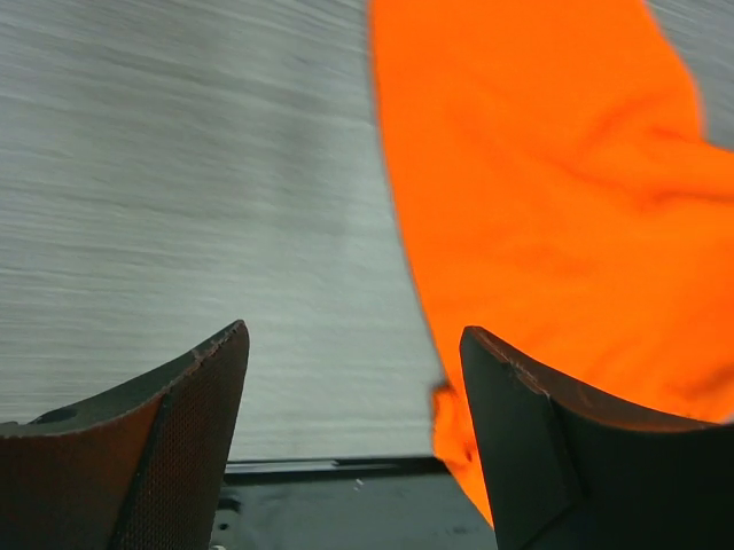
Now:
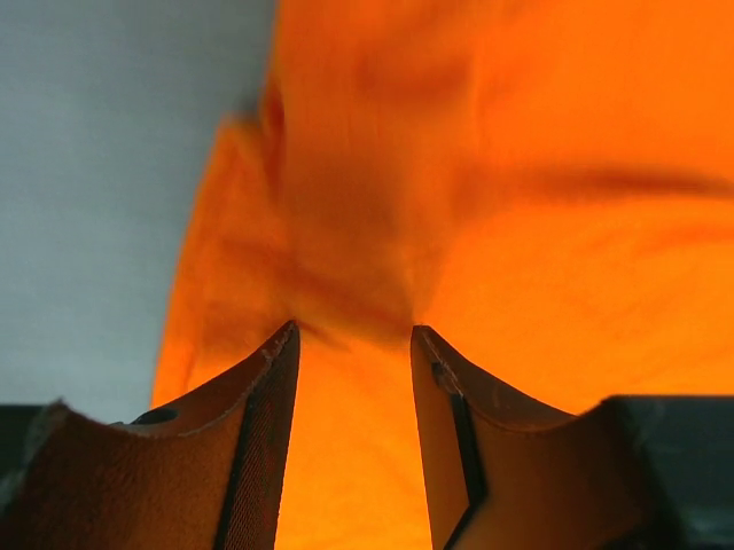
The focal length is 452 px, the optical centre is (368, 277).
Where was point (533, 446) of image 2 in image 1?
on the gripper
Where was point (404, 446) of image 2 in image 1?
out of view
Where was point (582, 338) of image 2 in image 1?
out of view
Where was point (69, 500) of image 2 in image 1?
on the gripper
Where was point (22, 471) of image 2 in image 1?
on the gripper
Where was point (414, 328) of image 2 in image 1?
on the gripper
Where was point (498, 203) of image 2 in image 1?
out of view
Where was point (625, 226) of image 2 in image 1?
out of view
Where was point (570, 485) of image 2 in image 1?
on the gripper
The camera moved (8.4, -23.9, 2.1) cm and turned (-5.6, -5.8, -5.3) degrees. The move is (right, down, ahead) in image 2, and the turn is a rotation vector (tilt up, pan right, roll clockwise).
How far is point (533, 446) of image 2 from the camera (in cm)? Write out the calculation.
In image 1: it moves with the camera, so can't triangulate
Depth by eye ≈ 4.6 cm
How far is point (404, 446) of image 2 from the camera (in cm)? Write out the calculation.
In image 1: out of view, so can't triangulate
Depth by eye ≈ 18.3 cm
